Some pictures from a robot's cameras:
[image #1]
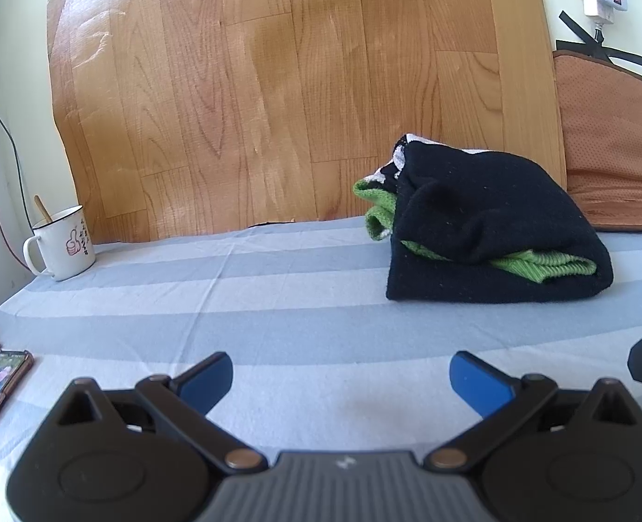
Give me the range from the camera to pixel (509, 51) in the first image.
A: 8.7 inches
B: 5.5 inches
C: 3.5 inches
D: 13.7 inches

D

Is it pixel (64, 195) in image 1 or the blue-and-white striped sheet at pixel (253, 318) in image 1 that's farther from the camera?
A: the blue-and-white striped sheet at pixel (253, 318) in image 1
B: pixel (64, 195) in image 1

B

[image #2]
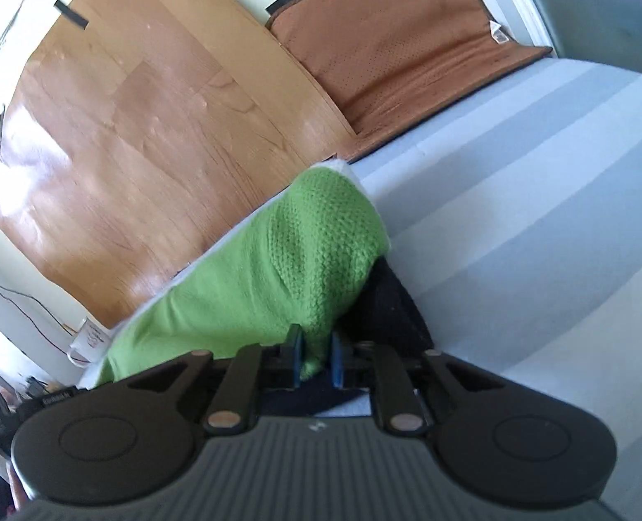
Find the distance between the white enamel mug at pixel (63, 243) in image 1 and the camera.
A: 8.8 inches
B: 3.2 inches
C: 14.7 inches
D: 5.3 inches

C

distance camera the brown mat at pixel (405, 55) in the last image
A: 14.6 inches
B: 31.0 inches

A

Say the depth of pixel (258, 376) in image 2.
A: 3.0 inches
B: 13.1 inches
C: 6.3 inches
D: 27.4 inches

A

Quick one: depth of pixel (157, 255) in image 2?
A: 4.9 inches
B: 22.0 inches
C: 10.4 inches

B

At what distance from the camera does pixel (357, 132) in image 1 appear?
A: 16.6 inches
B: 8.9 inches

A

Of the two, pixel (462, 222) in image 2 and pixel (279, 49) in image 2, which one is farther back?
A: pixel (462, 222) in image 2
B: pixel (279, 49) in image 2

B

